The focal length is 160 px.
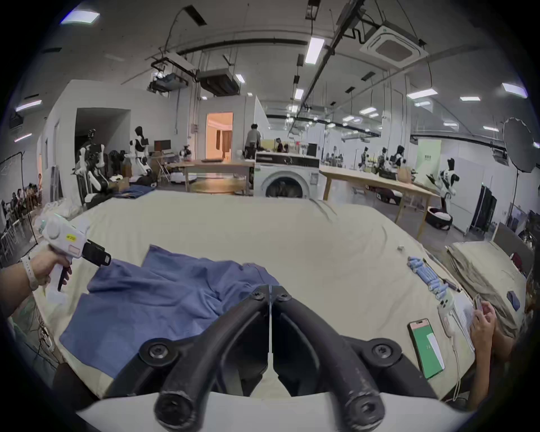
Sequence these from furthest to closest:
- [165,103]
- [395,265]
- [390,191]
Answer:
[165,103] → [390,191] → [395,265]

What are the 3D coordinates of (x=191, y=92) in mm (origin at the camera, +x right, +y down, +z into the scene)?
(-2972, -4709, 4422)

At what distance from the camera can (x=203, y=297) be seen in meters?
0.30

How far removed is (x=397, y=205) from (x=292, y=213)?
13.397ft

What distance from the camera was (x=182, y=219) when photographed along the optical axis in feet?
2.15

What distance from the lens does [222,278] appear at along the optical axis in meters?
0.36

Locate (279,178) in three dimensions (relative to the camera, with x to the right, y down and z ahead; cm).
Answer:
(8.4, -34.1, 143.0)

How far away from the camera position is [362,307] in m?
0.30

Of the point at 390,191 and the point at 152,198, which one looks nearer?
the point at 152,198

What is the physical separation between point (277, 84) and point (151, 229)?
9518 mm

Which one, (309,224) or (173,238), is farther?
(309,224)

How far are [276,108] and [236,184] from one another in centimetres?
771.1

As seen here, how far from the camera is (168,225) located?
1.923ft

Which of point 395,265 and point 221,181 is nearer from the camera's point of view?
point 395,265

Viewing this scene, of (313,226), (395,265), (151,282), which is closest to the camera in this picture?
(151,282)

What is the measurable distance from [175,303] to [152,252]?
0.704 ft

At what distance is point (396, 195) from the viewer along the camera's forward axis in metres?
3.22

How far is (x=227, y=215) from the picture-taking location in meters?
0.74

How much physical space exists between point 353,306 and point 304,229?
38.0 cm

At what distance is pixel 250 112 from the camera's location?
5379 mm

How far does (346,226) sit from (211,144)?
7069mm

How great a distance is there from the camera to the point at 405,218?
8.019ft

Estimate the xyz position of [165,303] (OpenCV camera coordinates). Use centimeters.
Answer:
(-22.1, 18.5, 25.7)
